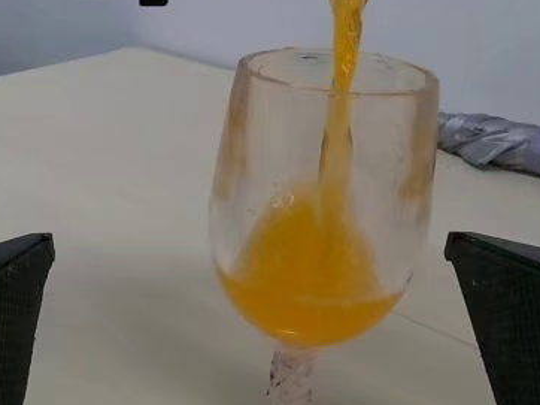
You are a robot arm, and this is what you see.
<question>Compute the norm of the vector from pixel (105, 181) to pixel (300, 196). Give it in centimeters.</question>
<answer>It comes to 33.0 cm.</answer>
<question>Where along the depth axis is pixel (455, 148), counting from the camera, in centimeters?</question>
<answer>58.0 cm from the camera.</answer>
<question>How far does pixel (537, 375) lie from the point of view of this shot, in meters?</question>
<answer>The camera is 0.084 m from pixel (537, 375).</answer>
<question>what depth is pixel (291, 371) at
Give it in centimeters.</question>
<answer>It's 22.3 cm away.</answer>
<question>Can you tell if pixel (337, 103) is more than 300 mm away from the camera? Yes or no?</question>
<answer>no</answer>
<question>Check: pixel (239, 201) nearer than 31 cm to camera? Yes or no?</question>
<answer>yes</answer>
